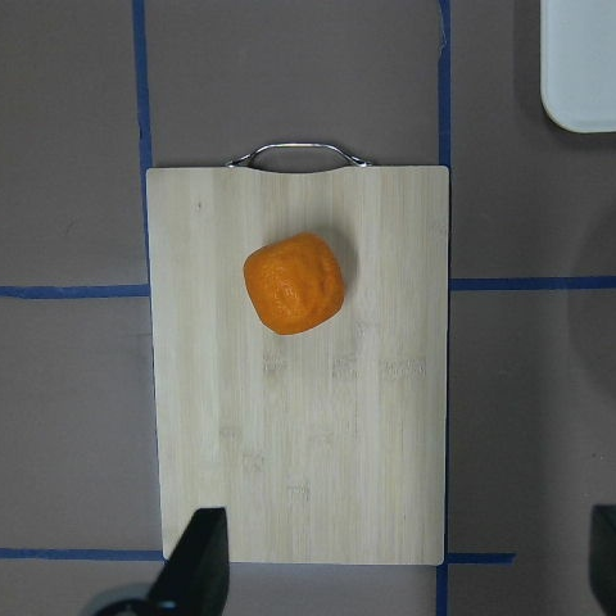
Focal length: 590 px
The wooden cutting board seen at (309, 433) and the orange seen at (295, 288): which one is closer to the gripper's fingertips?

the orange

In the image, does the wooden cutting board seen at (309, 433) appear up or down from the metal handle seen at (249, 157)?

down

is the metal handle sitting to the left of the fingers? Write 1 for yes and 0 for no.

1

